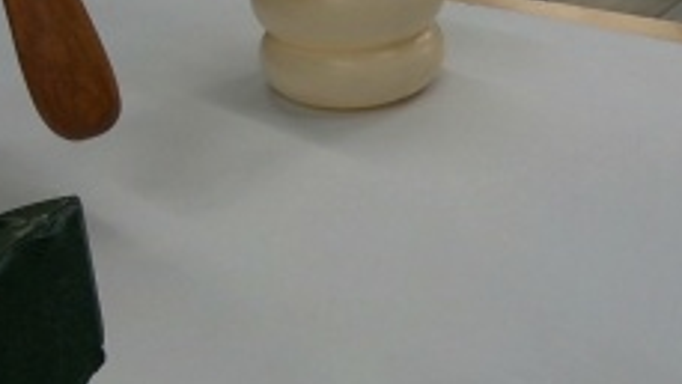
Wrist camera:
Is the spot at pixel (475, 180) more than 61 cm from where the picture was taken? Nope.
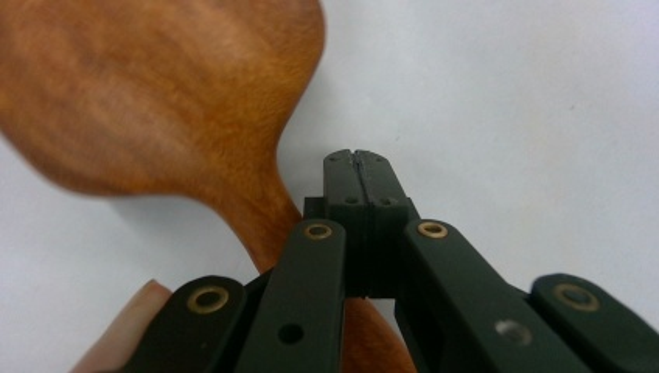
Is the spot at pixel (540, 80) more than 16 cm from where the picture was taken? Nope.
